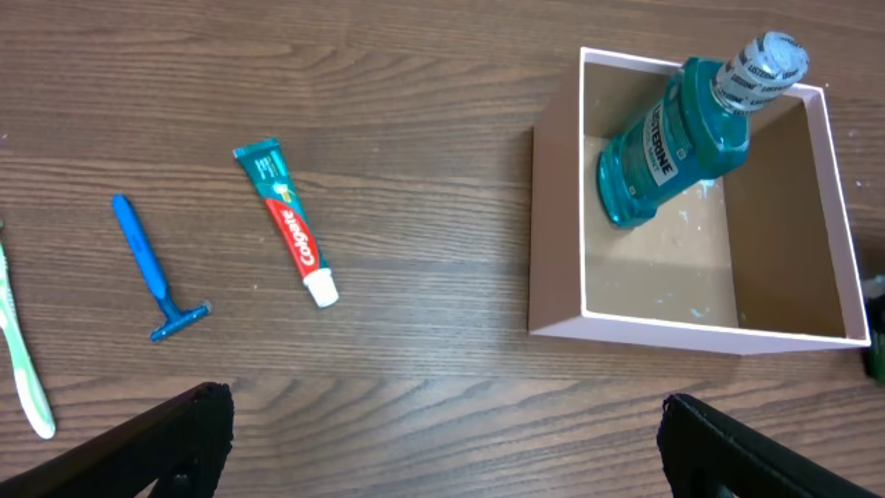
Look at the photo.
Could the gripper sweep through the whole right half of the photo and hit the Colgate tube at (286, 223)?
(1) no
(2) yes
1

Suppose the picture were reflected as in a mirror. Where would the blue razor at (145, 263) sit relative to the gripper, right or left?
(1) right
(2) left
1

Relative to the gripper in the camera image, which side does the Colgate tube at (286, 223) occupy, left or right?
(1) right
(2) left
2

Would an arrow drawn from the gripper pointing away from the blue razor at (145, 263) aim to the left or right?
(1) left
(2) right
2

